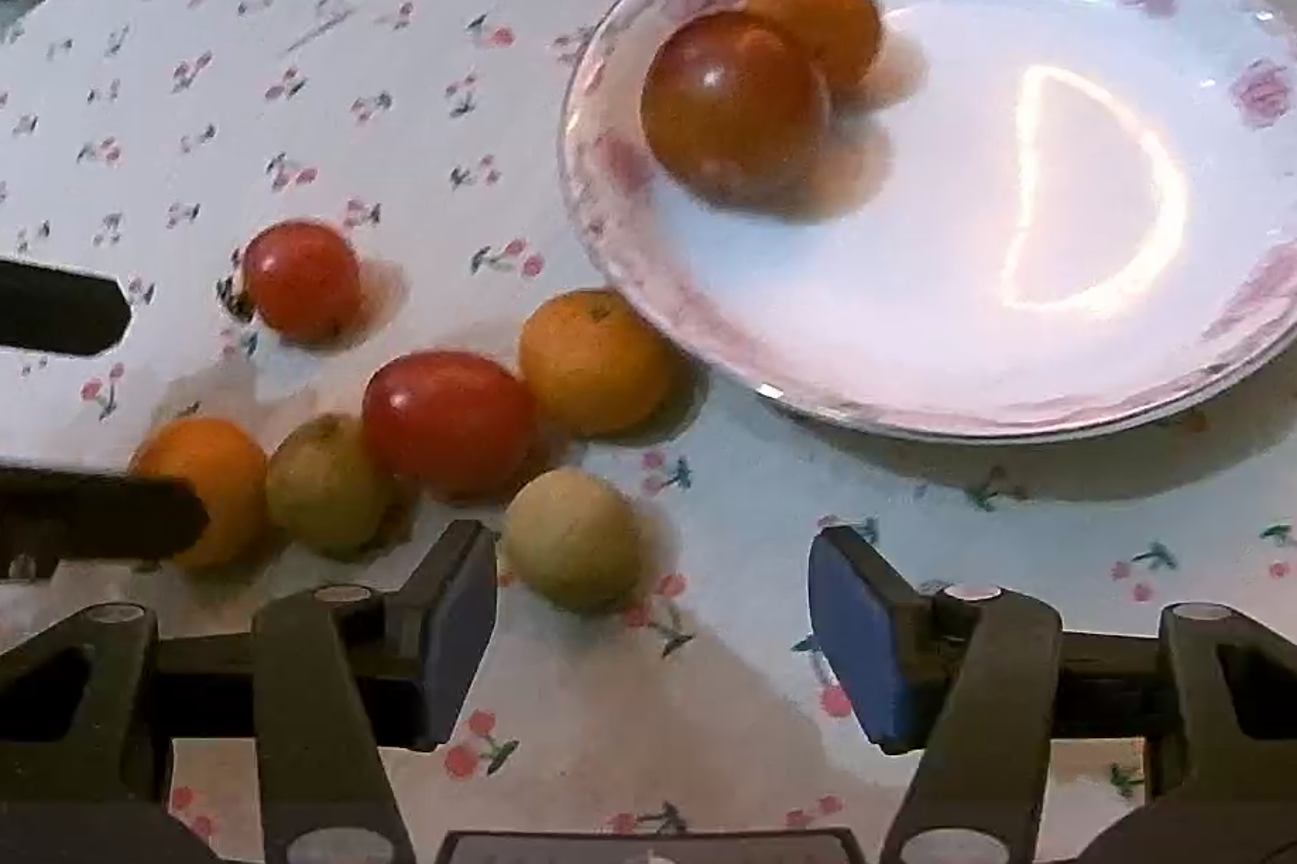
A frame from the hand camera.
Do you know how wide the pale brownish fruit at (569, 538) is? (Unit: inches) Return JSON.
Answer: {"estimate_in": 1.1}
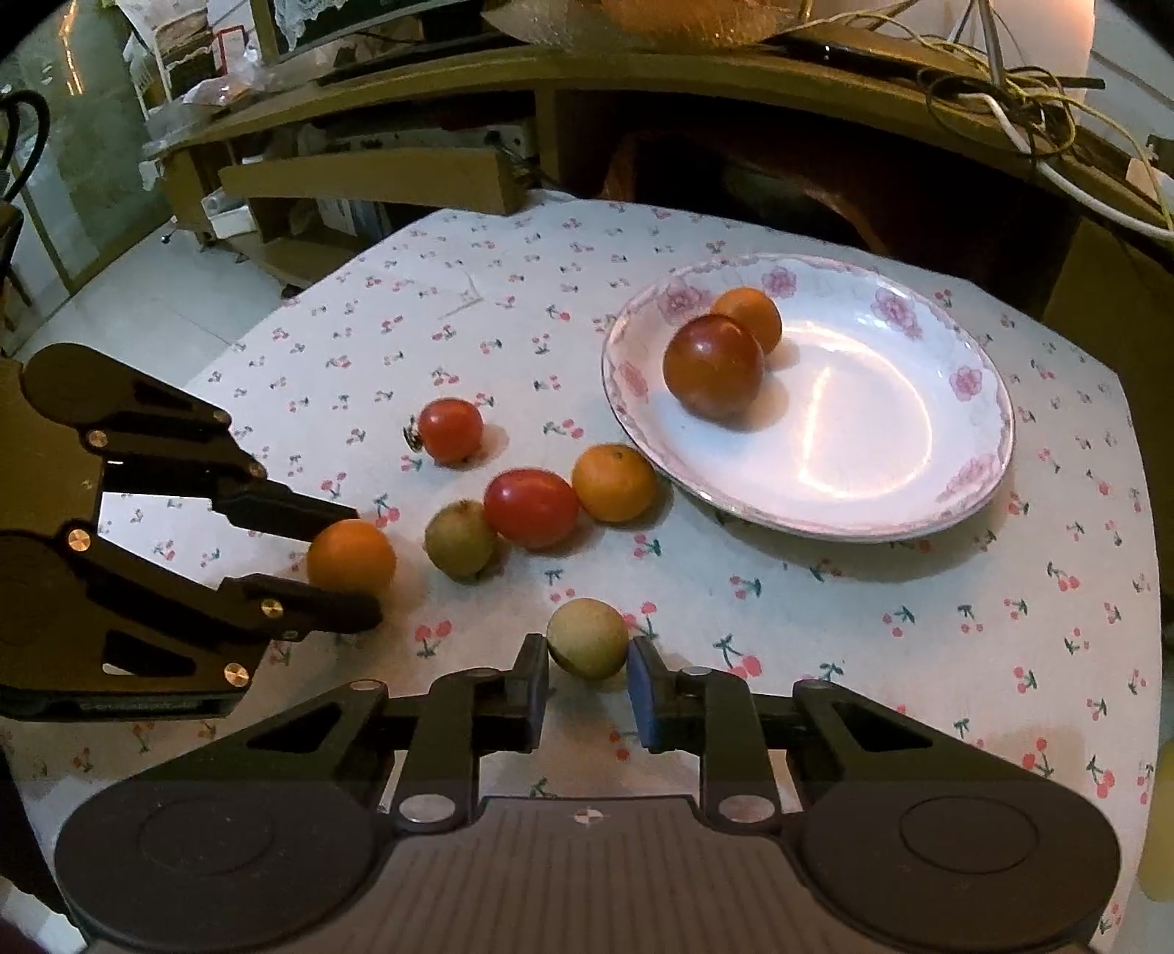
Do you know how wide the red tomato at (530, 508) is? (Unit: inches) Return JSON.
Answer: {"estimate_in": 1.4}
